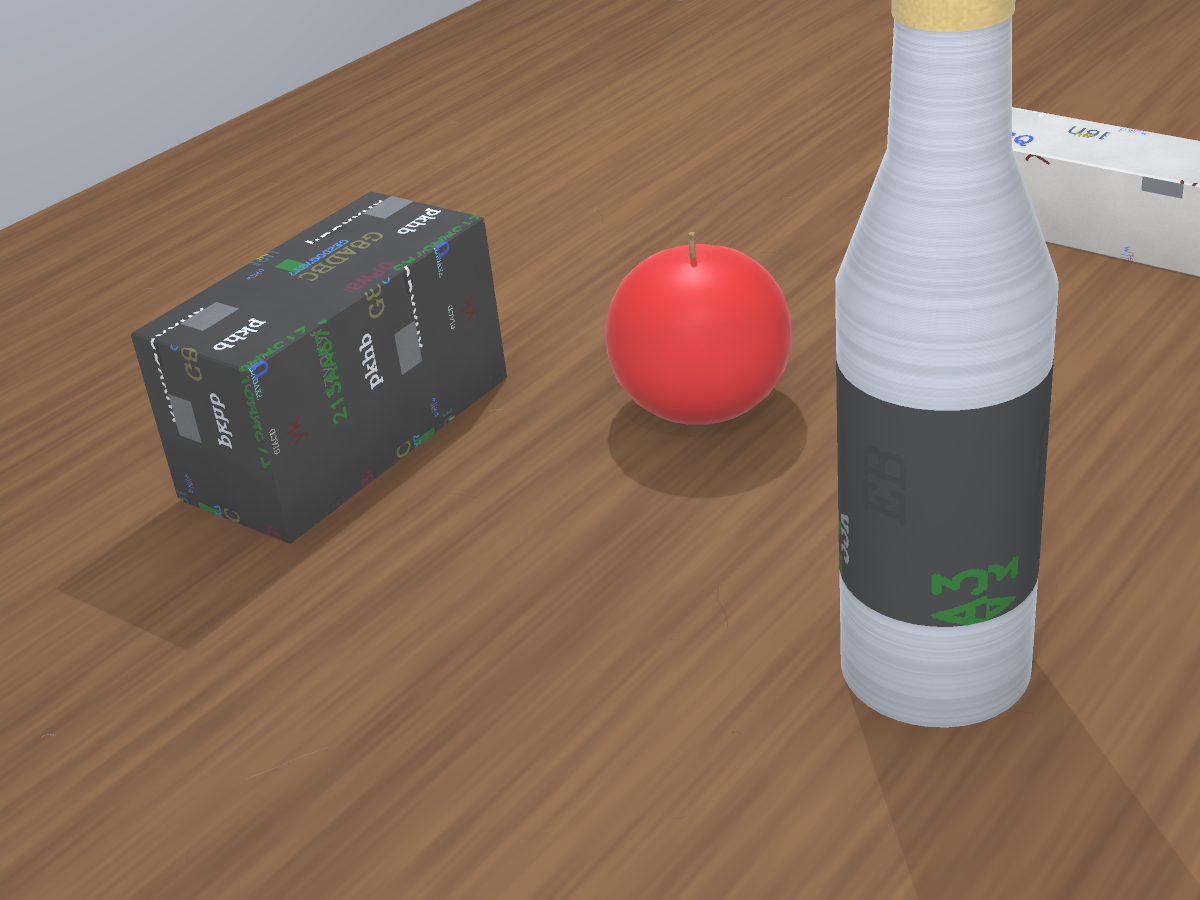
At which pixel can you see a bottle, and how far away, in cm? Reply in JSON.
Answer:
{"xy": [944, 385], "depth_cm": 43.2}

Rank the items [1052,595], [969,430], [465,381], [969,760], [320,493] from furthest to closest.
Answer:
[465,381]
[320,493]
[1052,595]
[969,760]
[969,430]

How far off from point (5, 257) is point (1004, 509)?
23.06 inches

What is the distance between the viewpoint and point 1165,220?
0.711m

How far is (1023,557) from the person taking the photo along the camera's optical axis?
18.65 inches

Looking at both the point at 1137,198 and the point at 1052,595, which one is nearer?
the point at 1052,595

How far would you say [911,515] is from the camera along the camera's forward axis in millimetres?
459

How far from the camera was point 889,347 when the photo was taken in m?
0.433

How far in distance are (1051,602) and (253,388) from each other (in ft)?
0.928

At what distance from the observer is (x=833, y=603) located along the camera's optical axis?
553mm

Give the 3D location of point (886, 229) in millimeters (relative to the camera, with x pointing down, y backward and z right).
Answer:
(-58, -426, 75)

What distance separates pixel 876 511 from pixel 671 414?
178 mm

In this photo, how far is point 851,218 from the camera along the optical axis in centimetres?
79.4

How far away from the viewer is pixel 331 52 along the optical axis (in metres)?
1.113

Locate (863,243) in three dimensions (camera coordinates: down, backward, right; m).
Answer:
(-0.055, -0.435, 0.070)

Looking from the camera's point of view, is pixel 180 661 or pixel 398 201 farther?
pixel 398 201

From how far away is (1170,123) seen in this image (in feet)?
2.793

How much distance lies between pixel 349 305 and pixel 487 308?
0.084m
